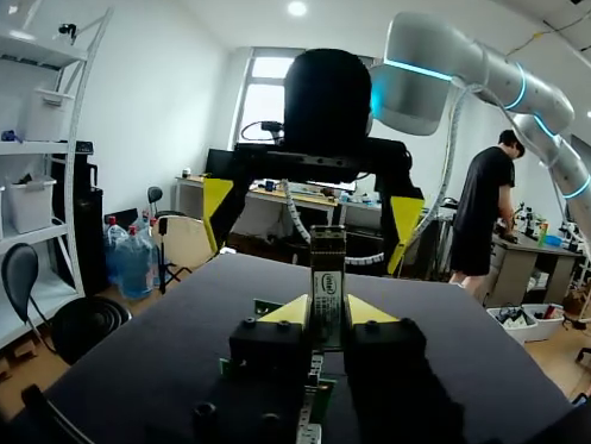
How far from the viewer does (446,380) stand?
0.848 feet

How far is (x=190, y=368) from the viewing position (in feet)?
0.855

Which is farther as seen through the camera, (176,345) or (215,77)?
(215,77)

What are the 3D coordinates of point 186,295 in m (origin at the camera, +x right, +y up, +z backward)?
(-0.209, -0.141, -0.429)

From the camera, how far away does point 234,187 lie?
5.77 inches

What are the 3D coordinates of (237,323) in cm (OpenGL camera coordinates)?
(-9.8, -16.6, -38.0)

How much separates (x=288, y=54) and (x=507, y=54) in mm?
2705

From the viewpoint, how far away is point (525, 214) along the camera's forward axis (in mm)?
1977

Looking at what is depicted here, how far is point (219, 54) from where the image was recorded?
267.0 cm

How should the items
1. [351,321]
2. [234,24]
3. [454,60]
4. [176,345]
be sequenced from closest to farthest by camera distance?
1. [351,321]
2. [454,60]
3. [176,345]
4. [234,24]

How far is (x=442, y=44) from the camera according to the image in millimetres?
196

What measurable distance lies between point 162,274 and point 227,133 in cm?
234.4

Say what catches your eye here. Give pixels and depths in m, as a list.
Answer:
- module [328,277]: 0.122 m

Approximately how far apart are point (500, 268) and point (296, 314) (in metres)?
1.990

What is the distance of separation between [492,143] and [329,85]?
3.301m

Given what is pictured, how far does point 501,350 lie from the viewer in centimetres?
29.5

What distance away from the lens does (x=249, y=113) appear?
314.8 centimetres
